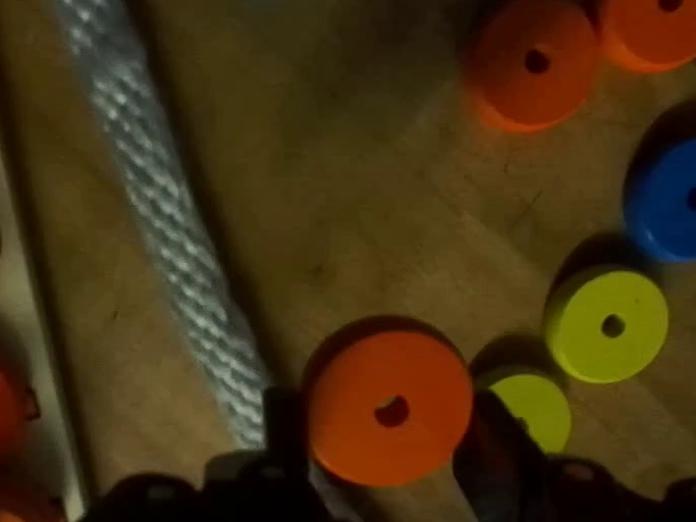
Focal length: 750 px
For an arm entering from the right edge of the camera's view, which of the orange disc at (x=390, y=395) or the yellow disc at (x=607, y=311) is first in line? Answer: the yellow disc
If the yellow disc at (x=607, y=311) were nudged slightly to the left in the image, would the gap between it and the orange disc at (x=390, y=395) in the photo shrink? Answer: yes
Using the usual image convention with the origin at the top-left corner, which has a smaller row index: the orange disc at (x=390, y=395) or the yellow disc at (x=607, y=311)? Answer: the yellow disc
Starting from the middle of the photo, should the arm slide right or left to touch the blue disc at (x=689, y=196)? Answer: right
